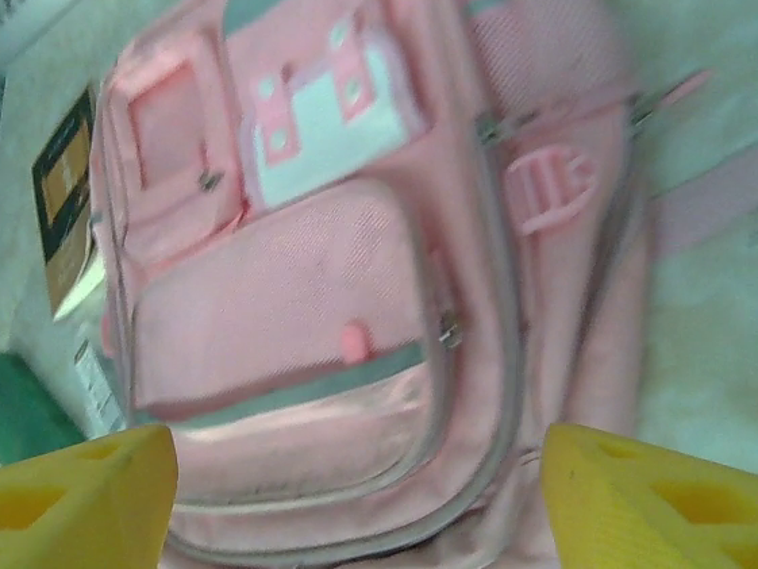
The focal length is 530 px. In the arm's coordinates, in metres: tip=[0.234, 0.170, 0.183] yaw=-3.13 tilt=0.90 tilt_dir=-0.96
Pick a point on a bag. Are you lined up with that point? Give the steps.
Bag: pixel (369, 193)
Where the gripper would land if lowered straight down: (582, 412)
Error right in the image ≈ -0.077 m
Error up in the image ≈ 0.101 m
Image right, in the arm's axes = (cos(yaw), sin(yaw)) = (cos(-3.13), sin(-3.13)) = (-1.000, -0.012)
Image up, in the arm's axes = (-sin(yaw), cos(yaw)) = (0.012, -1.000)
Move = error right * image right + error up * image up = -0.077 * (-1.000, -0.012) + 0.101 * (0.012, -1.000) = (0.078, -0.100) m
Target = tip + move = (0.234, 0.170) + (0.078, -0.100) = (0.312, 0.070) m
Distance to move = sqrt(0.078^2 + (-0.100)^2) = 0.127 m
Lined up (within 0.02 m)? 0.127 >= 0.02, so no
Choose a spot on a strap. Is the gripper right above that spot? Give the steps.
Strap: pixel (693, 211)
Where the gripper would land if lowered straight down: (582, 412)
Error right in the image ≈ 0.050 m
Error up in the image ≈ 0.083 m
Image right, in the arm's axes = (cos(yaw), sin(yaw)) = (cos(-3.13), sin(-3.13)) = (-1.000, -0.012)
Image up, in the arm's axes = (-sin(yaw), cos(yaw)) = (0.012, -1.000)
Move = error right * image right + error up * image up = 0.050 * (-1.000, -0.012) + 0.083 * (0.012, -1.000) = (-0.049, -0.084) m
Target = tip + move = (0.234, 0.170) + (-0.049, -0.084) = (0.185, 0.086) m
Distance to move = sqrt((-0.049)^2 + (-0.084)^2) = 0.097 m
Lined up (within 0.02 m)? 0.097 >= 0.02, so no
